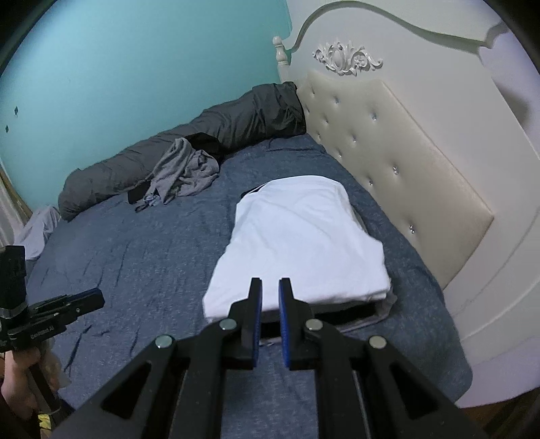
**Question:** depth from camera for the white garment at <304, 243>
**Answer:** 0.281 meters.

**Question:** Pick the nearer of the surface at <326, 268> and the cream tufted headboard at <405, 152>.
**Answer:** The surface at <326, 268>.

**Question:** I'm wondering how far the cream tufted headboard at <405, 152> is from the white garment at <304, 243>.
**Answer:** 0.294 meters.

**Question:** Give the 3D distance separating the surface at <326, 268> and the surface at <233, 66>.
**Answer:** 1.231 meters.

